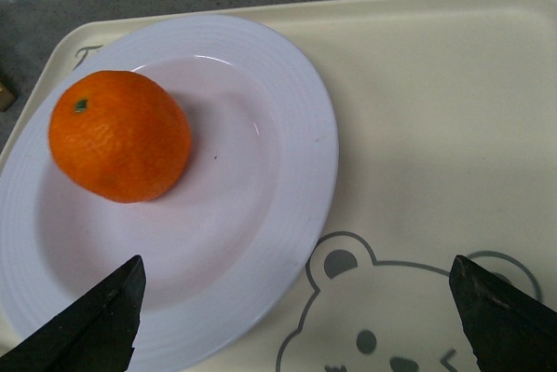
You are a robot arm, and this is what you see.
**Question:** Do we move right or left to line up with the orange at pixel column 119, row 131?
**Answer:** Left.

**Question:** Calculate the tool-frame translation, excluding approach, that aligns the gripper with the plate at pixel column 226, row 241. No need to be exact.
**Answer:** Left: 3 cm; down: 6 cm.

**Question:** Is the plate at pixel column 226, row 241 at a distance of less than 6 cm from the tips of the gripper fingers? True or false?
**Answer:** False.

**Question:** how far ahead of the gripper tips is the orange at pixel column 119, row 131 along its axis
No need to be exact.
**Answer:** Around 9 cm.

